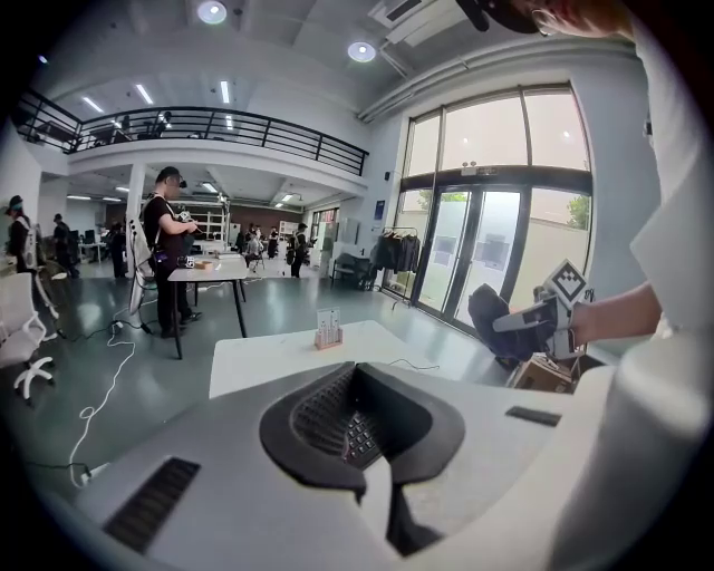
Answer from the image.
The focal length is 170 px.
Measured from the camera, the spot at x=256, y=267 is 495.9 centimeters away.
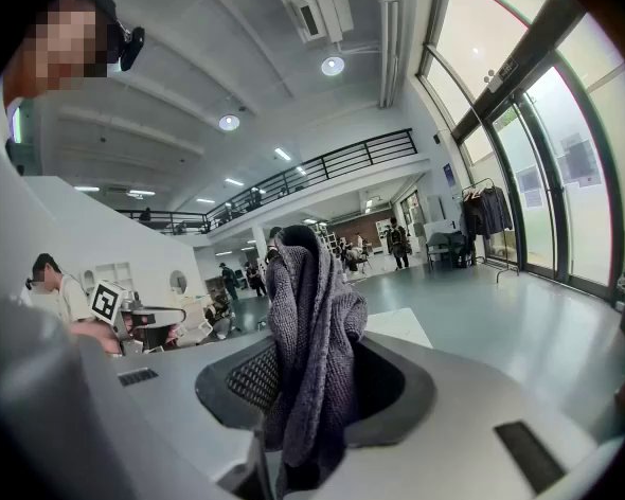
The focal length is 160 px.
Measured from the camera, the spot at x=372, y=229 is 622.4 centimeters away.
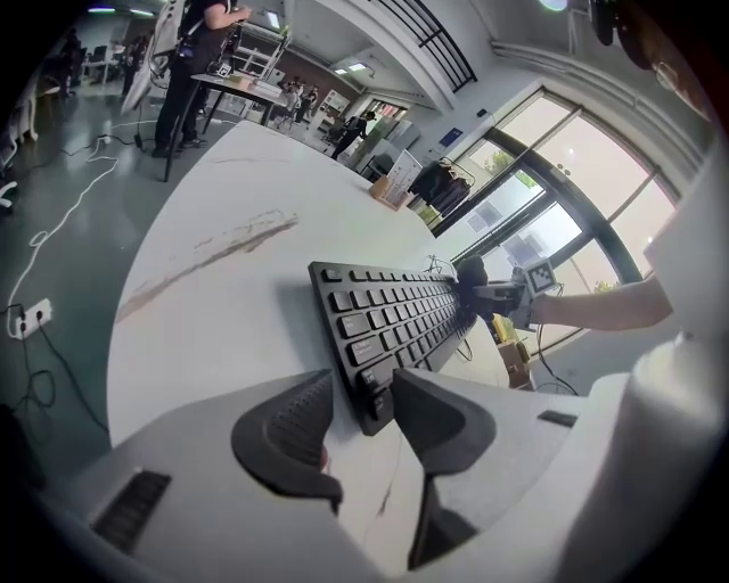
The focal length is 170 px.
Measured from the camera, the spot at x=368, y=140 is 359.1 centimeters away.
